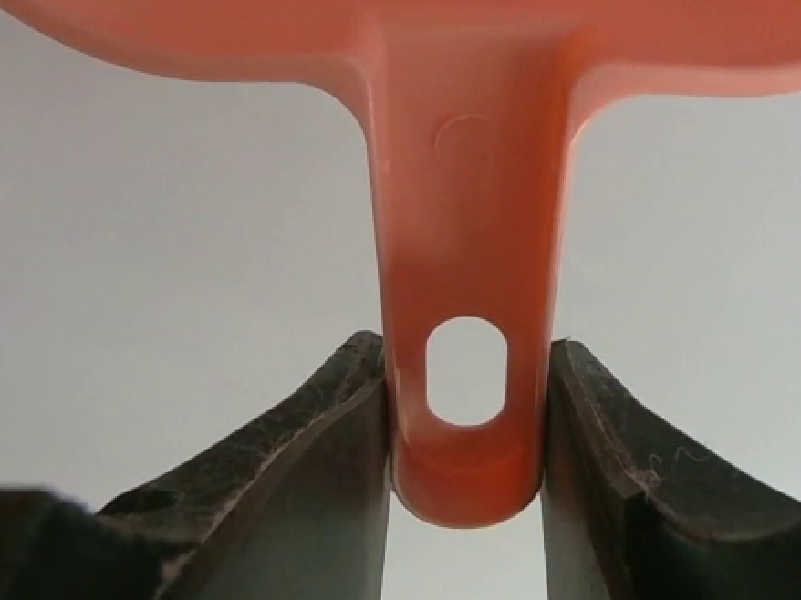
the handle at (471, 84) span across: 2.4 cm.
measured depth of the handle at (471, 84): 9.8 cm.
